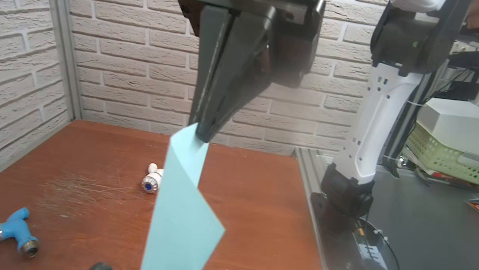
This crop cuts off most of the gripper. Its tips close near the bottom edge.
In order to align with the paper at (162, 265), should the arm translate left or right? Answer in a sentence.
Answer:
Measured against the claw, the paper at (162, 265) lies left.
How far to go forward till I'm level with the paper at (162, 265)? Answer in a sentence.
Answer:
The approach-axis offset between the TCP and the paper at (162, 265) is 1.2 cm.
